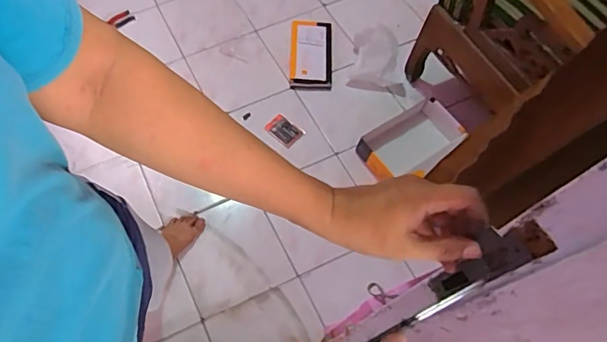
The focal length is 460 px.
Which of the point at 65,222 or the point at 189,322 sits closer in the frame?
the point at 65,222

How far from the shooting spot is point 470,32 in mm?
1346

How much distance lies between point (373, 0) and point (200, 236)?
1152 millimetres

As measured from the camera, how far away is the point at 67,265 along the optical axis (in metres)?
0.296

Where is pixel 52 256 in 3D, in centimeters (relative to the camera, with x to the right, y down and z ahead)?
(-16.7, 5.7, 28.5)

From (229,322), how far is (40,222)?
3.429ft

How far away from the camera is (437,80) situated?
1639 millimetres

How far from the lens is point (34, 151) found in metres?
0.274

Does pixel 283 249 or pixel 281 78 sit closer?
pixel 283 249

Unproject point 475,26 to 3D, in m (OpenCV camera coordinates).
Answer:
(0.452, -0.392, 1.325)

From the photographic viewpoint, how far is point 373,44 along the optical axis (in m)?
1.690

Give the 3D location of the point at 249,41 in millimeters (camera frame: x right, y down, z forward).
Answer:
(-212, -494, 1728)

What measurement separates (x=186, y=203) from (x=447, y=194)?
1111mm

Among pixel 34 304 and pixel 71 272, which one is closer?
pixel 34 304

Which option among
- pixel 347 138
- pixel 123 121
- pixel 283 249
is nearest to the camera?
pixel 123 121

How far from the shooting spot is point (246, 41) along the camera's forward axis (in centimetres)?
173.0

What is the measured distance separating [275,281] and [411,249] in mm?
961

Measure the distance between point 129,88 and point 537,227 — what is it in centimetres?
31.5

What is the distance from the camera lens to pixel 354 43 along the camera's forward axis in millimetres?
1731

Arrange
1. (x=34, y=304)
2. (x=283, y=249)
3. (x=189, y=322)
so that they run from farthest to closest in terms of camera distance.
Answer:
(x=283, y=249), (x=189, y=322), (x=34, y=304)

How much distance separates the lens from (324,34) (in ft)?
5.657

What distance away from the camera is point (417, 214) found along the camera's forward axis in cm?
40.6

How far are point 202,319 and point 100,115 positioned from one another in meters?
1.011
